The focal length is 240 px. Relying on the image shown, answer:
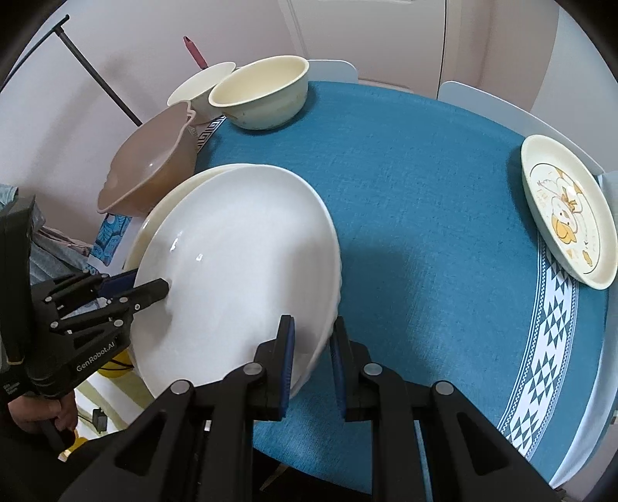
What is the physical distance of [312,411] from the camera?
0.141 metres

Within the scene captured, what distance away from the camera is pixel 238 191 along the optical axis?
150 mm

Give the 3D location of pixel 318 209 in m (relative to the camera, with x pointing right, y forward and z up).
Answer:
(0.005, 0.118, 0.026)

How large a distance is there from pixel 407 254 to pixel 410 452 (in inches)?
5.38

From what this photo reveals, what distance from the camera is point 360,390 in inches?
2.71

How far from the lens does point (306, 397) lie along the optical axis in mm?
145

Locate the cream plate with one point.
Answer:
(193,182)

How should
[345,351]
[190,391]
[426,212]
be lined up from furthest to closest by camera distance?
[426,212] > [345,351] > [190,391]

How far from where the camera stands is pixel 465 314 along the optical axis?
136 millimetres

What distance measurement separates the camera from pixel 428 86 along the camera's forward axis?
84.7cm

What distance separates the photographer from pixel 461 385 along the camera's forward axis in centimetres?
12.2

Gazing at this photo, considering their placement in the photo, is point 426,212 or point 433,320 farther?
point 426,212

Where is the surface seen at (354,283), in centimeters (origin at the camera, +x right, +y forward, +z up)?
(3.1, 16.1, -1.5)

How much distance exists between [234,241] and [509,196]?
23.0cm

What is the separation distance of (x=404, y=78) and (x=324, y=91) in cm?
109.7

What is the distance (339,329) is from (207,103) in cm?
30.5

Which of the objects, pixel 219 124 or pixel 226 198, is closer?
pixel 226 198

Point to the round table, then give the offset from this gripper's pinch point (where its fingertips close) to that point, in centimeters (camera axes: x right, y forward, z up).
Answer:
(425, 201), offset (8.9, 3.6, 8.4)

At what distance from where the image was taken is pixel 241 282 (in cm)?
15.1
